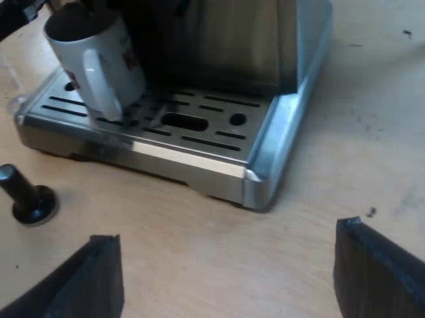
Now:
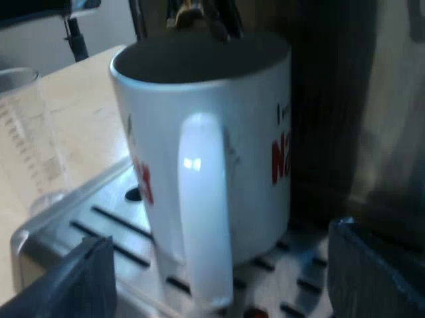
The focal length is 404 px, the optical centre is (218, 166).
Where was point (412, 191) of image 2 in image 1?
[190, 60]
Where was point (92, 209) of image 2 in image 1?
[49, 97]
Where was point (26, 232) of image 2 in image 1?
[21, 115]
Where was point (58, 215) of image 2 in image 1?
[34, 104]
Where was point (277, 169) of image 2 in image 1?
[129, 63]
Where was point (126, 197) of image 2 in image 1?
[65, 89]
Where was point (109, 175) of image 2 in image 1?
[51, 79]
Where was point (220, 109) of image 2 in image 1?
[96, 46]
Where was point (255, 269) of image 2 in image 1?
[133, 107]
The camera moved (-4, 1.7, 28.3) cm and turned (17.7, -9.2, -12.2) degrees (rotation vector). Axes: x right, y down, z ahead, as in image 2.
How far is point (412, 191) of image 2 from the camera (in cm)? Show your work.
Same point in image 1: (190, 60)
Lens distortion: small
Corrected for the turn = (190, 60) rotated by (-17.7, 9.2, 12.2) degrees = (264, 190)
Parallax in x = 264 − 412 = -148 px
Pixels from centre = 264 − 218 = 46 px
Depth = (focal length × move right − pixels from centre × move ahead) ÷ parallax = (404 × (-4) − 46 × 28.3) ÷ (-148) = (-1616 − 1301.8) ÷ (-148) = -2917.8 ÷ (-148) = 19.7 cm
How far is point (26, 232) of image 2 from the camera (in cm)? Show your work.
Same point in image 1: (21, 115)
Lens distortion: small
Corrected for the turn = (21, 115) rotated by (-17.7, 9.2, 12.2) degrees = (98, 208)
Parallax in x = 98 − 26 = 72 px
Pixels from centre = 98 − 218 = -120 px
Depth = (focal length × move right − pixels from centre × move ahead) ÷ parallax = (404 × (-4) − (-120) × 28.3) ÷ 72 = (-1616 − (-3396)) ÷ 72 = 1780 ÷ 72 = 24.7 cm
